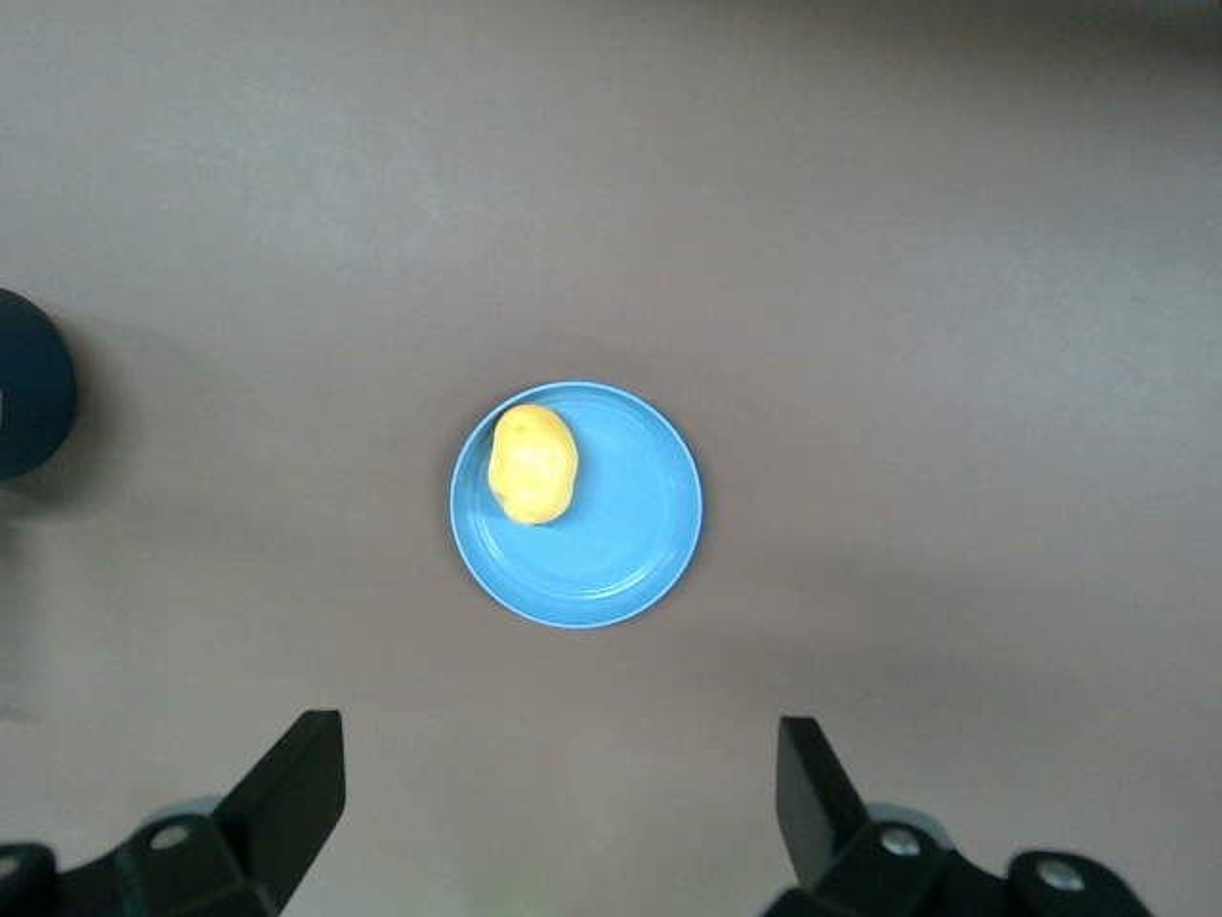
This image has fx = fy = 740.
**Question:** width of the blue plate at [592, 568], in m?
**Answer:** Close to 0.200 m.

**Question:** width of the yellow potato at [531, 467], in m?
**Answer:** Close to 0.063 m.

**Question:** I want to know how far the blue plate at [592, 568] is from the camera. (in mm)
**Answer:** I'd say 613 mm.

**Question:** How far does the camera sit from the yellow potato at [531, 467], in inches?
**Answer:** 21.7 in, roughly.

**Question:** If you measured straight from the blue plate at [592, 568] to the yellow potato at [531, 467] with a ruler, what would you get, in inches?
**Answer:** My estimate is 4.4 in.

